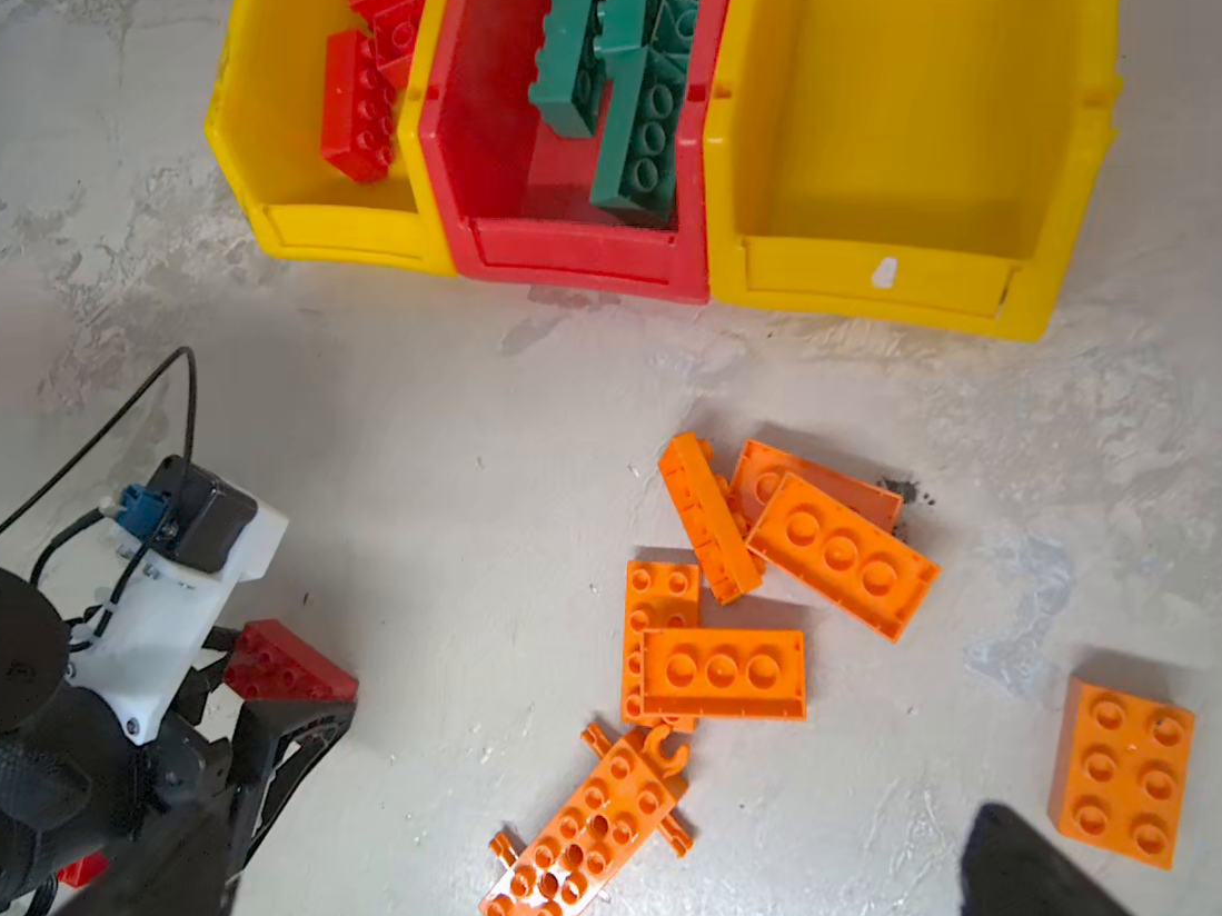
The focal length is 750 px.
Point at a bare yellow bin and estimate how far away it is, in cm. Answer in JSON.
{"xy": [914, 87], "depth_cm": 31.4}
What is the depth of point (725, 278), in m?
0.294
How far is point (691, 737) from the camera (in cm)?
31.4
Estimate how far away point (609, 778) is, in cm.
30.4
